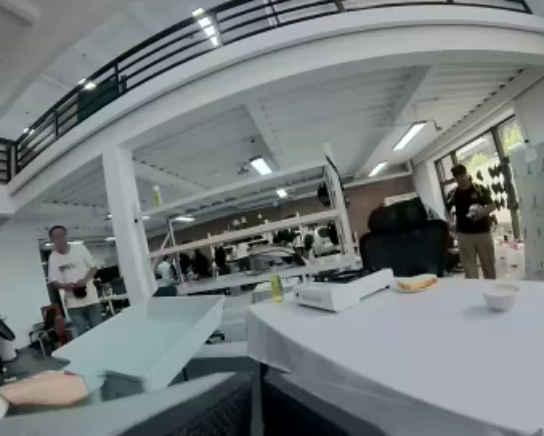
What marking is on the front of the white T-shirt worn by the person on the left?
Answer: Dark print
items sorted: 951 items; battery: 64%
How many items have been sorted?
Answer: 951 items have been sorted.
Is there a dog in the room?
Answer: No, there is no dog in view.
Tell me how far it is between point <31, 273> and point <111, 114>. (in centimeters) Tell me briefly.
Answer: 407 cm or so.
Camera-to-stove at pixel <345, 292> range? (in centimeters) Answer in a sentence.
Answer: The camera is 79 cm from the stove at pixel <345, 292>.
I'd like to know the distance between the stove at pixel <345, 292> and point <435, 164>. (in centimeters) Tell me briefly.
Answer: Estimated: 597 cm.
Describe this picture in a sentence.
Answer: A wide indoor workspace with a white-covered table in front, shelves behind it, a railed upper level above, and a person standing on each side.
